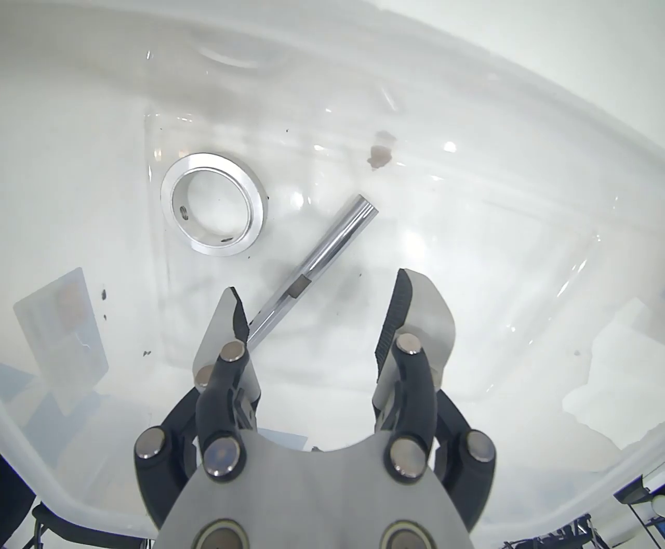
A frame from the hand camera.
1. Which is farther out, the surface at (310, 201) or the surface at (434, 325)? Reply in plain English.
The surface at (310, 201) is further away.
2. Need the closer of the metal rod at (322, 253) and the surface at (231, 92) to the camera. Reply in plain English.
Going with the surface at (231, 92).
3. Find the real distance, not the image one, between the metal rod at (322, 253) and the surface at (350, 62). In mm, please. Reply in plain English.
That's roughly 98 millimetres.
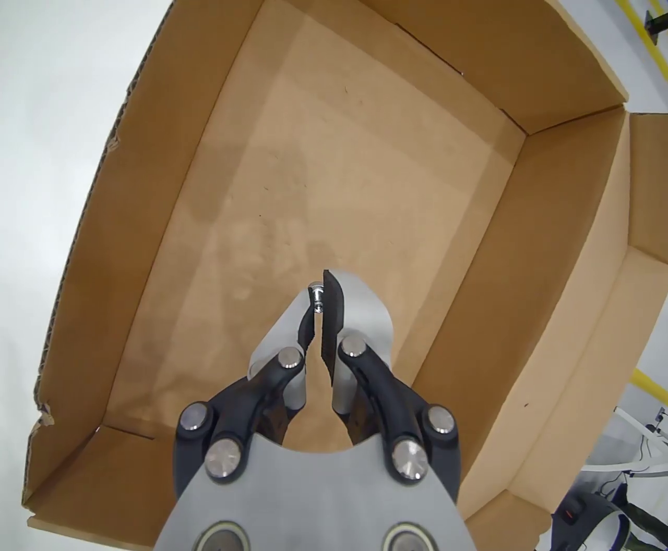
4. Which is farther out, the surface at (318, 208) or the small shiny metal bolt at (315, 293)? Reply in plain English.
The surface at (318, 208) is further away.
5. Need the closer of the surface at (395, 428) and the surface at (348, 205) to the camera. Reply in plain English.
Going with the surface at (395, 428).
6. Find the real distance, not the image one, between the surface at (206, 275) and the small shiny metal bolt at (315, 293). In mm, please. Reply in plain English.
That's roughly 76 millimetres.
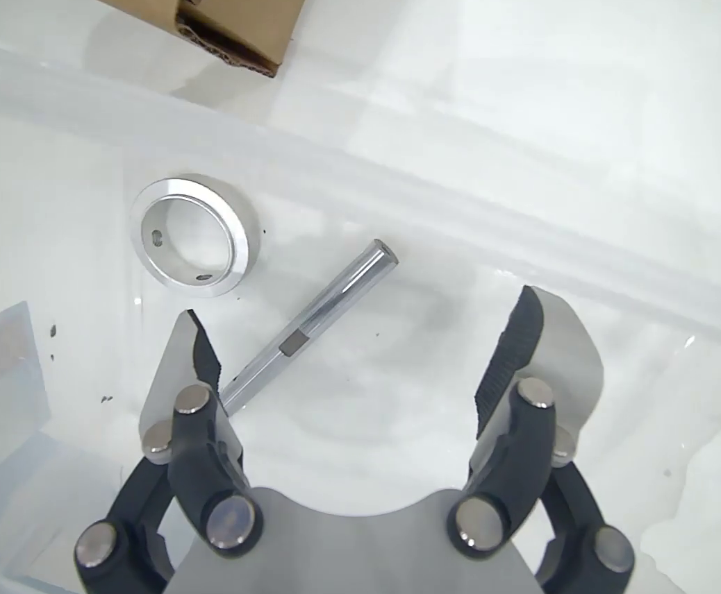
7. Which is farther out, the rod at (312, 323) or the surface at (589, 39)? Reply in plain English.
The rod at (312, 323) is further away.
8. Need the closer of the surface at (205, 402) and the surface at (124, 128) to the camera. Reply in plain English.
Going with the surface at (205, 402).
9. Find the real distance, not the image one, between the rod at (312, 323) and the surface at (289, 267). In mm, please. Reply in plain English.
That's roughly 29 millimetres.
